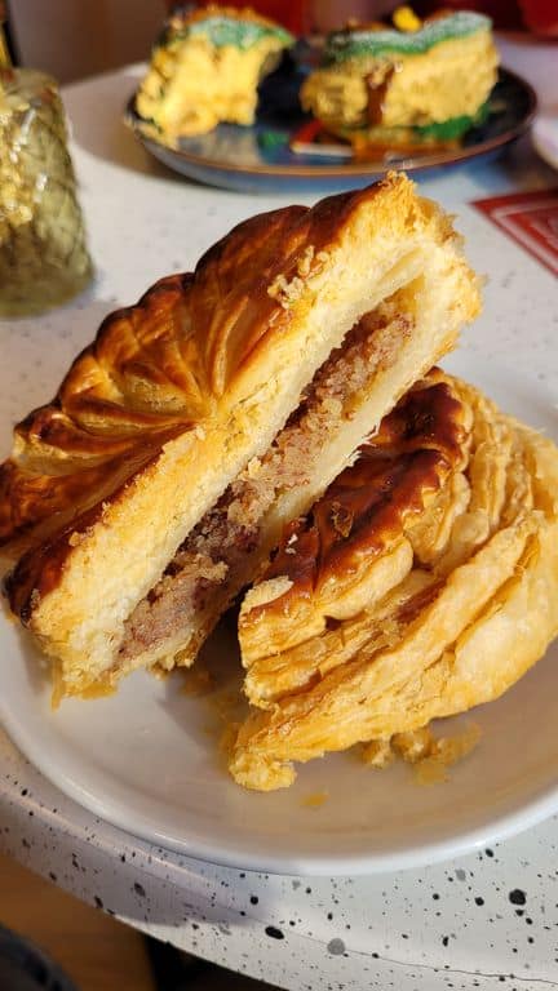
(1) Range to the dark rimmed plate seen at <315, 173>? Use mm. Digits only.
Solution: 595
(2) Depth of the cake slice seen at <404, 80> from the viewer? Use mm. Digits only.
Solution: 643
(3) Pixel <129, 670> closer than pixel <36, 180>?
Solution: yes
(4) distance camera pixel <367, 660>
Use mm. Digits only.
Solution: 390
(5) Is pixel <525, 479> less than 700 mm from the camera?
Solution: yes
(6) How far is the dark rimmed plate seen at <315, 173> from the cake slice seen at <404, 80>? Use mm. Digits only.
Solution: 87
(7) how far apart pixel <367, 660> and pixel <36, 180>
Use mm. Digits only.
Solution: 255
